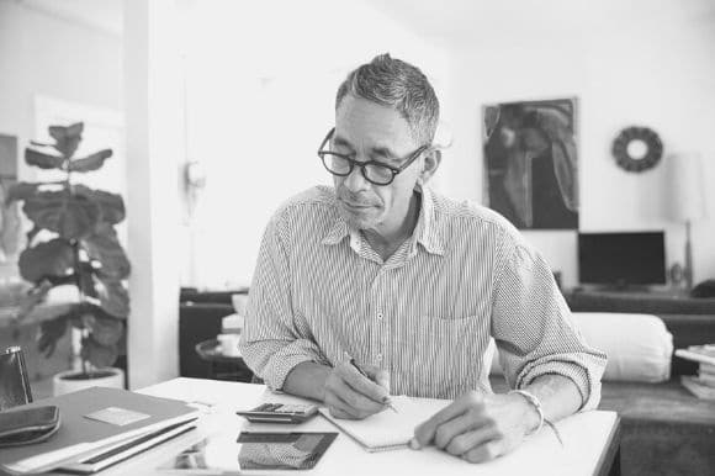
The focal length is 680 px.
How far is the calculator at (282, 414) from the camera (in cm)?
109.2
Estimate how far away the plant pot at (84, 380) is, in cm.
366.9
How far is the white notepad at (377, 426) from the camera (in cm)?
106.3
